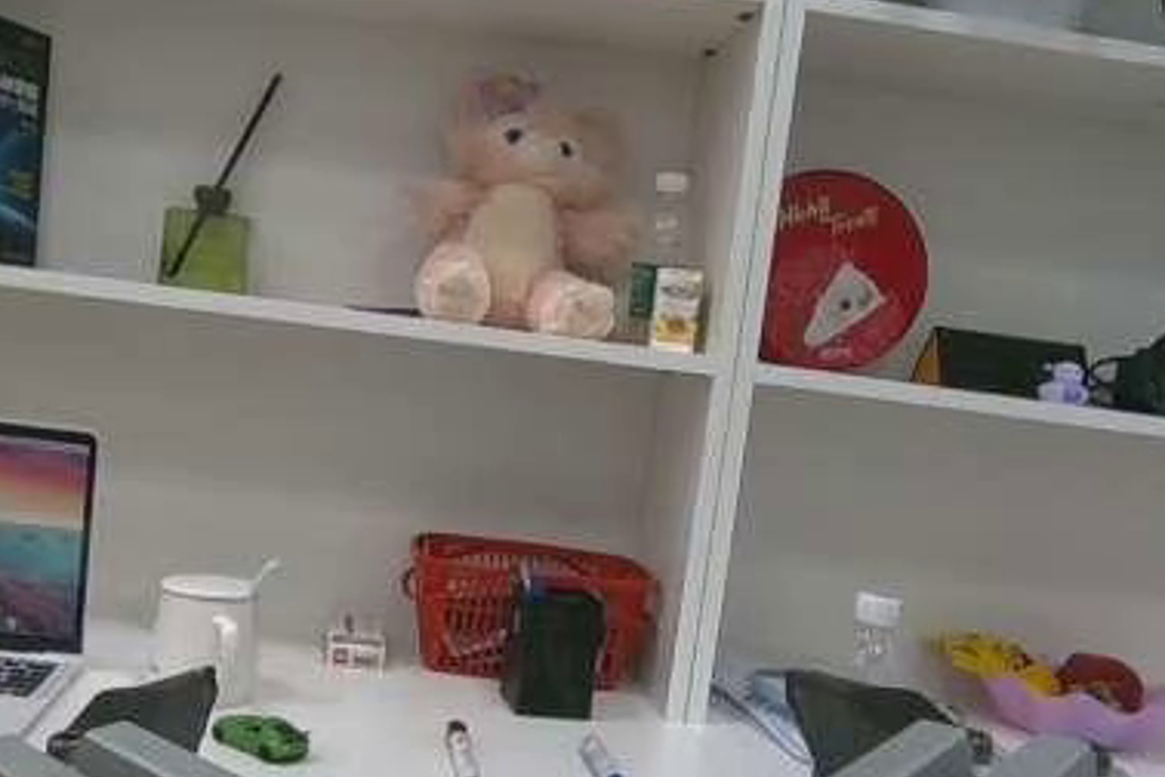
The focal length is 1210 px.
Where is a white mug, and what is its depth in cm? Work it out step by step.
Location: (201, 608)
Edges: (155, 637), (253, 640)
Size in pixels = sqrt((253 - 155)^2 + (640 - 637)^2) = 98 px
Real size ≈ 8.4 cm
Distance = focal length * real size / size in pixels = 1210 * 8.4 / 98 = 103.7 cm
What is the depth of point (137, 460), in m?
1.33
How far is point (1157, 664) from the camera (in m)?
1.39
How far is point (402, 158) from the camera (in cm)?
132.0
